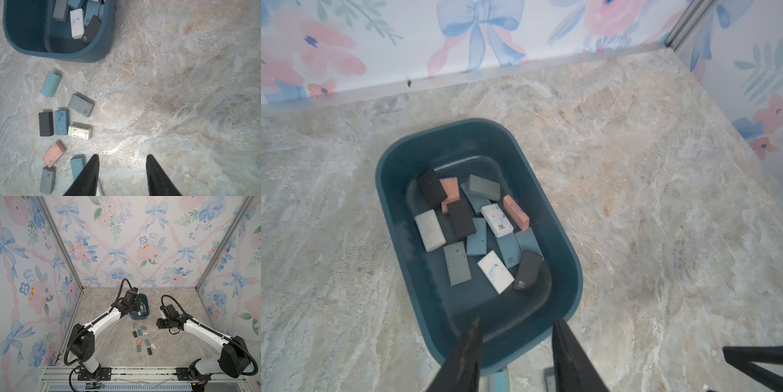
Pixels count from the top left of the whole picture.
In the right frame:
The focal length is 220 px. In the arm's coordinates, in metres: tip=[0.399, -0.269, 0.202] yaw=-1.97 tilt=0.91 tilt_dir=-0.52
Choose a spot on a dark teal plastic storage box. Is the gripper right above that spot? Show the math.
Dark teal plastic storage box: at (393, 172)
Spot straight below the gripper: (493, 315)
Error right in the picture ≈ -0.125 m
Error up in the picture ≈ 0.142 m
Picture right, in the arm's axes = (cos(yaw), sin(yaw)) = (cos(-1.97), sin(-1.97)) = (-0.389, -0.921)
Picture up, in the arm's axes = (-sin(yaw), cos(yaw)) = (0.921, -0.389)
Move = error right * picture right + error up * picture up = -0.125 * (-0.389, -0.921) + 0.142 * (0.921, -0.389) = (0.179, 0.060) m
New position = tip + move = (0.399, -0.269) + (0.179, 0.060) = (0.578, -0.209) m
Length of the move = sqrt(0.179^2 + 0.060^2) = 0.189 m
Lined up (within 0.02 m)? 0.189 >= 0.02, so no
